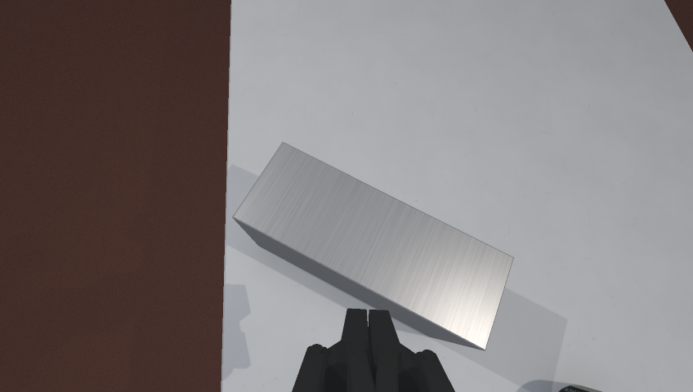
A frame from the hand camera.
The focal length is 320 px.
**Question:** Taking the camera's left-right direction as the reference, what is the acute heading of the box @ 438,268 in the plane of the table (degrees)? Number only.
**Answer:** 27

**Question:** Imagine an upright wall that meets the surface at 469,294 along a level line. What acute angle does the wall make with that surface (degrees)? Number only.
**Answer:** 90

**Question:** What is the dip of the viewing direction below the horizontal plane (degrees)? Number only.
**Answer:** 70

